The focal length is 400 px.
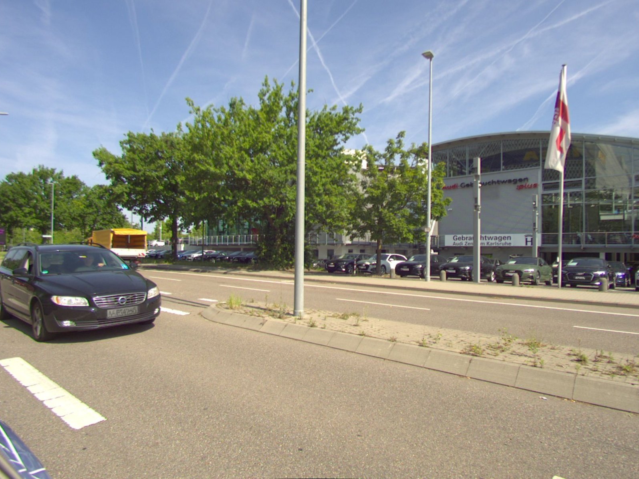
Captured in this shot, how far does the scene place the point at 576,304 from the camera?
1183 centimetres

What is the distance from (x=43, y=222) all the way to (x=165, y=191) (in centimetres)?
3928

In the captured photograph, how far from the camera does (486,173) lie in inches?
1404

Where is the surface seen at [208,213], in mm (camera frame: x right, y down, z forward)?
(-7626, -1716, 27435)

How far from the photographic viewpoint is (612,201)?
29550mm

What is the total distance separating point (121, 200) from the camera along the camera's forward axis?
101 ft

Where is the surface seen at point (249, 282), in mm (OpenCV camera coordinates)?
(-3320, 1968, 19057)

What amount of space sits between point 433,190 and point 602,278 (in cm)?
801

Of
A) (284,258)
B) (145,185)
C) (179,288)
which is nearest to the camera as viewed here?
(179,288)

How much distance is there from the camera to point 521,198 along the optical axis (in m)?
33.7

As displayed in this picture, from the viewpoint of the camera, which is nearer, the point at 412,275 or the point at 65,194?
the point at 412,275

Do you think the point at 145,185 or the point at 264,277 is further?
the point at 145,185

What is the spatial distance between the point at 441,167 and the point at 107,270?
55.2ft

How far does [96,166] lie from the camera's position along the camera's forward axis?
31577mm

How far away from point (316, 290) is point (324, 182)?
12536mm

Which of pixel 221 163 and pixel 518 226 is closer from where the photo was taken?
pixel 221 163

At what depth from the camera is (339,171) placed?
87.9 ft

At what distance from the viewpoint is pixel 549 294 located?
1346cm

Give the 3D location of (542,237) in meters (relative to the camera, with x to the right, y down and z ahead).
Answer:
(17.72, -0.13, 31.53)

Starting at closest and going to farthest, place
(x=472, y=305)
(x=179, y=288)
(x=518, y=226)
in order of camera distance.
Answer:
(x=472, y=305) → (x=179, y=288) → (x=518, y=226)

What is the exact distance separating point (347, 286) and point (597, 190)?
79.7 feet

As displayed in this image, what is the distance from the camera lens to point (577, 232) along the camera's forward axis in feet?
109

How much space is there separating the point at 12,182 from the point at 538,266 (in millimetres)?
72542
